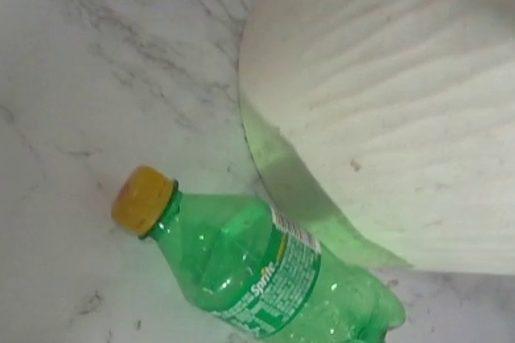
**Suppose a pointer is wrongly resting on the green plastic bottle near column 244, row 265 instead of the yellow cap near column 141, row 201. To fix it, should it slide right or left in the picture?**
left

**Should the robot plan a narrower path for the green plastic bottle near column 244, row 265 than for the yellow cap near column 141, row 201?**
no

**If I crop a thin strip at a time from the right side, which of the yellow cap near column 141, row 201 or the green plastic bottle near column 244, row 265 stays in the picture longer?**
the yellow cap

**If you need the longer item, which of the green plastic bottle near column 244, row 265 or the yellow cap near column 141, row 201 should you not choose?**
the yellow cap

